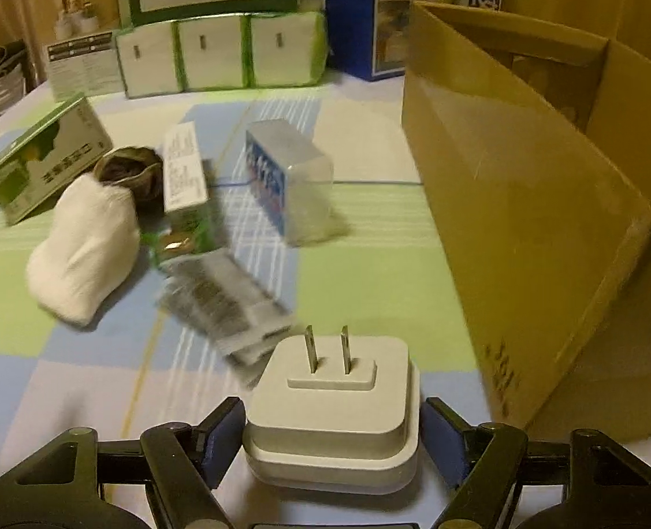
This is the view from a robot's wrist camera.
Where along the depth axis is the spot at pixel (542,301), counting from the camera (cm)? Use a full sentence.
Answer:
Along the camera's viewing axis, the spot at pixel (542,301) is 13.3 cm out.
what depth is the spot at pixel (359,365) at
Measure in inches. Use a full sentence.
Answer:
The range from the camera to the spot at pixel (359,365) is 5.1 in.
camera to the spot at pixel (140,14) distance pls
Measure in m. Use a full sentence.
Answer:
The spot at pixel (140,14) lies at roughly 0.421 m from the camera.
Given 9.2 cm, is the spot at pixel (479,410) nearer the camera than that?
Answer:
no
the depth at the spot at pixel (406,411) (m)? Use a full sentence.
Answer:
Looking through the camera, the spot at pixel (406,411) is about 0.118 m away.
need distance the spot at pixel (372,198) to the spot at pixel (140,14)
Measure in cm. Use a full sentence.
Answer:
The spot at pixel (372,198) and the spot at pixel (140,14) sit about 37.5 cm from each other.
